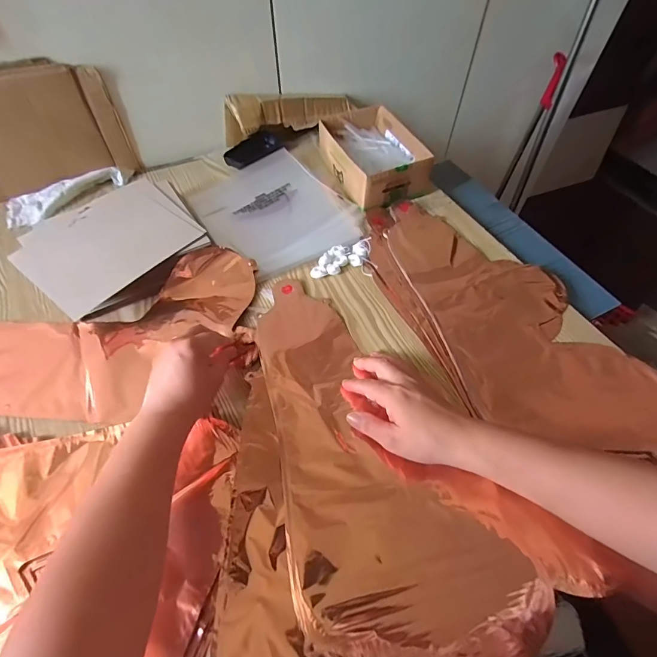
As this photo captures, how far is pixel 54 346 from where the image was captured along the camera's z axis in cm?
47.4

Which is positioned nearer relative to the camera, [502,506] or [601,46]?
[502,506]

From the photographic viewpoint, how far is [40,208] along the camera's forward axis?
2.021ft

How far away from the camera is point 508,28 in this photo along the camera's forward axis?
1.050 meters

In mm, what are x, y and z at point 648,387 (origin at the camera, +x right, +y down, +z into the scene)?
(374, 69, 439)

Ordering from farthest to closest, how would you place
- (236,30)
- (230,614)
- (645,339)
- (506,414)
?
(236,30)
(645,339)
(506,414)
(230,614)

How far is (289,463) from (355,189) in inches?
17.07

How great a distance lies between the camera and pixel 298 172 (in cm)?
67.2

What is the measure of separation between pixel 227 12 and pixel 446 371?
0.914 m

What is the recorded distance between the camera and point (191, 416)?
1.158 feet

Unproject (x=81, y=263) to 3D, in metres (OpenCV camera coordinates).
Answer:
(-0.309, -0.081, 0.470)

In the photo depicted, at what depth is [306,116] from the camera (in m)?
0.731

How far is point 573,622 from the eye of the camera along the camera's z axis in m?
0.509

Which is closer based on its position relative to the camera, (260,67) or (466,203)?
(466,203)

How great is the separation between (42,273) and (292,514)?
1.361ft

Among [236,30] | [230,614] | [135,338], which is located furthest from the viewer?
[236,30]

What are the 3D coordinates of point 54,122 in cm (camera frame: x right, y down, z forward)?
(-43.0, -32.3, 58.8)

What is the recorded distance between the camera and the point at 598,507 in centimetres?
30.2

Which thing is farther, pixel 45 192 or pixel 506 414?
pixel 45 192

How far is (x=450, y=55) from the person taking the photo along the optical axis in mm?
903

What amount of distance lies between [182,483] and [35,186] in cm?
60.0

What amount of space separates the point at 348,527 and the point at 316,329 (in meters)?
0.229

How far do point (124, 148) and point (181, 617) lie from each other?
700 millimetres
